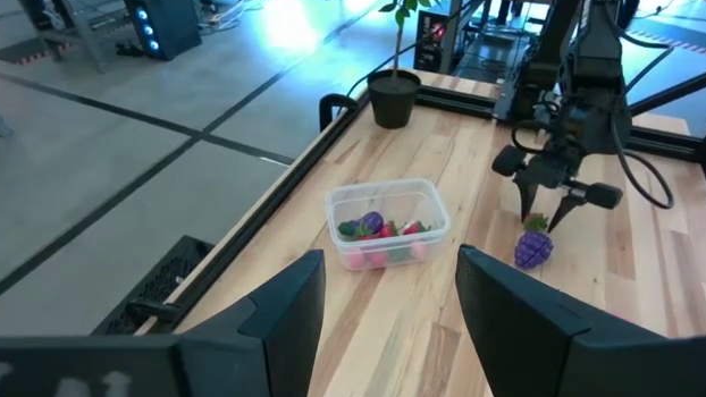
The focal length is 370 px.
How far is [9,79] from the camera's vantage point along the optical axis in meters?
2.960

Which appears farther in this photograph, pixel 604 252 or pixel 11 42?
pixel 11 42

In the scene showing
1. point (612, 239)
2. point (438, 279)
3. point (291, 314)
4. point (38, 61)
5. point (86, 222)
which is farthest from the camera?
point (38, 61)

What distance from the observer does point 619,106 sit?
0.466m

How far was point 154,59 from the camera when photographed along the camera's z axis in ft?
10.820

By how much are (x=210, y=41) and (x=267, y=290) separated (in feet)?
13.427

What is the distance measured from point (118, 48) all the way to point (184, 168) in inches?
84.05

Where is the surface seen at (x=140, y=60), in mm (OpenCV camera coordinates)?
(-1910, -1237, 3277)

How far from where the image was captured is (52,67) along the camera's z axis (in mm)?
3159

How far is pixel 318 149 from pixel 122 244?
54.04 inches

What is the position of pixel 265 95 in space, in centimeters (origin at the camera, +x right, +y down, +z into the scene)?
(-66.1, -77.1, 276.1)

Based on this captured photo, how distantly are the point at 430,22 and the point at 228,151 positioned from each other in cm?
178.2

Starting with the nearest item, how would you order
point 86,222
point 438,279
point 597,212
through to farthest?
point 438,279
point 597,212
point 86,222

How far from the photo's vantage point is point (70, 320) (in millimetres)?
1403

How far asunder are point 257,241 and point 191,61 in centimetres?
319.5

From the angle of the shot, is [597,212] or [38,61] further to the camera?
[38,61]

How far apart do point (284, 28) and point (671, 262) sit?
397.5cm

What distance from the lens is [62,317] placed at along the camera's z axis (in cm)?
141.6

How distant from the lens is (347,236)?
1.983 feet

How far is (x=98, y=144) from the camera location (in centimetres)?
229.8

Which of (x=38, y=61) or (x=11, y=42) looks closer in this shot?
(x=38, y=61)

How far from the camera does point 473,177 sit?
2.413 ft

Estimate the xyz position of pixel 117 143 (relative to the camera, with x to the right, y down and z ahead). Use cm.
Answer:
(-148.8, -34.8, 230.7)
